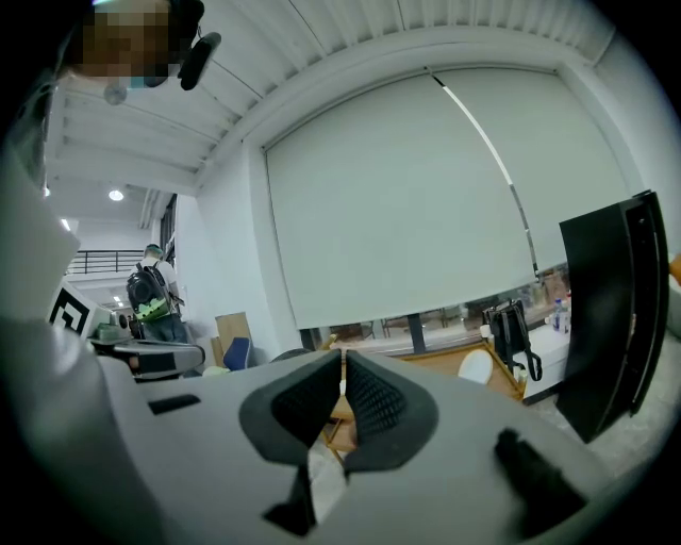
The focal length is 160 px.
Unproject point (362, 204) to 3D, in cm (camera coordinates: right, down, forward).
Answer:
(11.9, -45.1, 101.6)

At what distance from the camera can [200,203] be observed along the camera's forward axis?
1624 mm

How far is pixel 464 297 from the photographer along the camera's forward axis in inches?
31.68

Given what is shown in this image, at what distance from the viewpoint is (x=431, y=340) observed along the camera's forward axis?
3.660 feet

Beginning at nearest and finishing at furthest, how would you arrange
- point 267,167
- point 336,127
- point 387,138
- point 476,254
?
point 476,254 < point 387,138 < point 336,127 < point 267,167

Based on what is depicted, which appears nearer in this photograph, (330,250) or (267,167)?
(330,250)

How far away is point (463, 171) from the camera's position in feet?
2.495

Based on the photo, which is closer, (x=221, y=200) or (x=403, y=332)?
(x=403, y=332)

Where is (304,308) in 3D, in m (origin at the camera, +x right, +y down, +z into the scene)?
(-0.309, 0.277, 1.222)

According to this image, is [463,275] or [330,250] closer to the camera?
[463,275]

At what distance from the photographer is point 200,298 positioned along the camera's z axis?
5.403ft

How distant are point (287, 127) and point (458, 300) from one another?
2.049m

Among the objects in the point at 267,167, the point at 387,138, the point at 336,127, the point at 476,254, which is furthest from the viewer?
the point at 267,167

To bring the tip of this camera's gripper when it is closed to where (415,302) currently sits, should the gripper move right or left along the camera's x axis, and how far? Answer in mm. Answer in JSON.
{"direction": "right", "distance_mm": 437}

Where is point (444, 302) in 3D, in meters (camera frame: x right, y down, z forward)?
(0.588, 0.177, 0.852)

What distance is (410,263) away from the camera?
3.023ft

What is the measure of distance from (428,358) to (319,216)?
1.086 metres

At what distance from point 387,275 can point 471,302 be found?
758 millimetres

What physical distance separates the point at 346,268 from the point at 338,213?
391 millimetres

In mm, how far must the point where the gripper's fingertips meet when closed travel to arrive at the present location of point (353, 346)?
1461

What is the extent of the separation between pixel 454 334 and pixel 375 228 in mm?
1008

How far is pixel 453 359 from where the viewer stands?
0.489 m

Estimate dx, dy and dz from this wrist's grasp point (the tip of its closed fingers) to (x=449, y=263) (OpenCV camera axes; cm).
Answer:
(61.5, -10.7, 72.7)

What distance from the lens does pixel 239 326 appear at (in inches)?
50.14

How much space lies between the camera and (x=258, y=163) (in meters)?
1.277

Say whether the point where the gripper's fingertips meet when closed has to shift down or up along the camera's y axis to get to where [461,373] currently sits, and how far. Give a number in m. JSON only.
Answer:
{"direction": "down", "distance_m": 0.273}

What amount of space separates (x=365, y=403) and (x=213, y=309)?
2.088 meters
